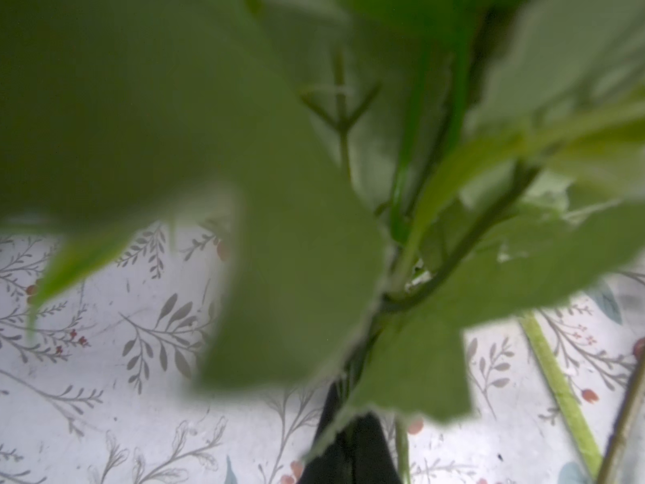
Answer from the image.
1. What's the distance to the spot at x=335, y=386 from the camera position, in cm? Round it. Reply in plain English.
The distance between the lens and the spot at x=335, y=386 is 9 cm.
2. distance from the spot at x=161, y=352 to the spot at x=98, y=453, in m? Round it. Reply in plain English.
The estimated distance from the spot at x=98, y=453 to the spot at x=161, y=352 is 0.05 m.
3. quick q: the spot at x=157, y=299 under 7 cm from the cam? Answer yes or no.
No.
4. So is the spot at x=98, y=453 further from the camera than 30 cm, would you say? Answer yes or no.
No.
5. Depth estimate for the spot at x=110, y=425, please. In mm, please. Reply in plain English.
The z-distance from the camera to the spot at x=110, y=425 is 143 mm.
